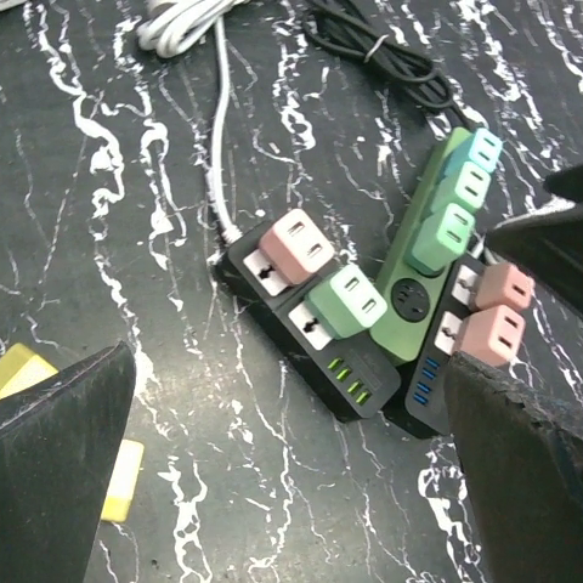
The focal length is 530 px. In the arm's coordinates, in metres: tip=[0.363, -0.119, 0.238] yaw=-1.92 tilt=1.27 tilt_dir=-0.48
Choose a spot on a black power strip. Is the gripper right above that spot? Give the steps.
Black power strip: pixel (346, 369)
Going straight down, the gripper lands at: (151, 435)
Error right in the picture ≈ 0.127 m
Error up in the picture ≈ 0.048 m
Picture right, in the arm's axes = (cos(yaw), sin(yaw)) = (cos(-1.92), sin(-1.92)) = (-0.342, -0.940)
Picture up, in the arm's axes = (-sin(yaw), cos(yaw)) = (0.940, -0.342)
Move = error right × picture right + error up × picture up = 0.127 × (-0.342, -0.940) + 0.048 × (0.940, -0.342) = (0.002, -0.136) m
New position = tip + move = (0.363, -0.119) + (0.002, -0.136) = (0.365, -0.255) m
Length of the move = √(0.002² + (-0.136)²) = 0.136 m
Lined up (within 0.02 m)? 0.136 ≥ 0.02, so no
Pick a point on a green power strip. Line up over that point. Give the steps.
Green power strip: pixel (411, 288)
Going straight down, the gripper lands at: (151, 435)
Error right in the picture ≈ 0.186 m
Error up in the picture ≈ 0.119 m
Picture right, in the arm's axes = (cos(yaw), sin(yaw)) = (cos(-1.92), sin(-1.92)) = (-0.342, -0.940)
Picture up, in the arm's axes = (-sin(yaw), cos(yaw)) = (0.940, -0.342)
Move = error right × picture right + error up × picture up = 0.186 × (-0.342, -0.940) + 0.119 × (0.940, -0.342) = (0.048, -0.216) m
New position = tip + move = (0.363, -0.119) + (0.048, -0.216) = (0.411, -0.335) m
Length of the move = √(0.048² + (-0.216)²) = 0.221 m
Lined up already (within 0.02 m)? 0.221 ≥ 0.02, so no
